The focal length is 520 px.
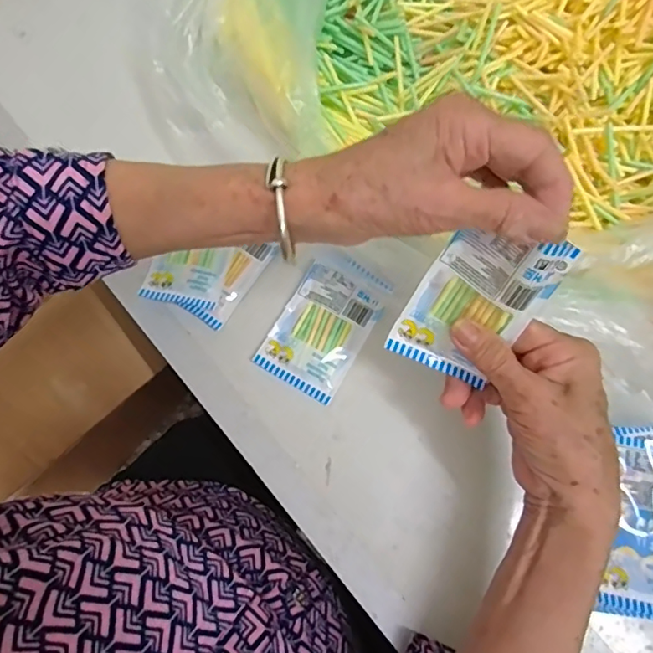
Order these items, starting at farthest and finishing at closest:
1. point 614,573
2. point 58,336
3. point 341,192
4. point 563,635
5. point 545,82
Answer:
point 58,336
point 545,82
point 614,573
point 563,635
point 341,192

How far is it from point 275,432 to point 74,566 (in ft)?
0.529

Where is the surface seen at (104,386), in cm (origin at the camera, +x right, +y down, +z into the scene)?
(-23.3, 6.3, 54.8)

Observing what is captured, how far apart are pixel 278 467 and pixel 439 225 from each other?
0.707 feet

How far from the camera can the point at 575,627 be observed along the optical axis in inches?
10.36

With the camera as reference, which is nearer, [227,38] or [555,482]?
[555,482]

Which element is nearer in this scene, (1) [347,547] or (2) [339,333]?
(1) [347,547]

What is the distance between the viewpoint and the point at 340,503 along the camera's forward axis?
365mm

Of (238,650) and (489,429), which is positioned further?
(489,429)

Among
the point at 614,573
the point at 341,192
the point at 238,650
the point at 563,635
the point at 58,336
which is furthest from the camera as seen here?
the point at 58,336

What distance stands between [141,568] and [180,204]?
187 millimetres

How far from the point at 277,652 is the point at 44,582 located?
151 millimetres

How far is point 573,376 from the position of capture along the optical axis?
0.275 m

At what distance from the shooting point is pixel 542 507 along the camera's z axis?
0.282 metres

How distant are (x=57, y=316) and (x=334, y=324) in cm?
30.3

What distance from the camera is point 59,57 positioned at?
51.1 cm

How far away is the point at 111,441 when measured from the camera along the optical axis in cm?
54.1

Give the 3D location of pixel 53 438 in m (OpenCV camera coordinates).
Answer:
(-0.279, 0.114, 0.535)

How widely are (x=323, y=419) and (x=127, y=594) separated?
0.549 feet

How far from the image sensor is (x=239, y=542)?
38.0cm

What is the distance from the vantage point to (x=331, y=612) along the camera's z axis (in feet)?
1.299

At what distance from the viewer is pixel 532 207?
0.782ft

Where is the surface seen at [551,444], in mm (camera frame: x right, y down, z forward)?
(114, 60, 265)
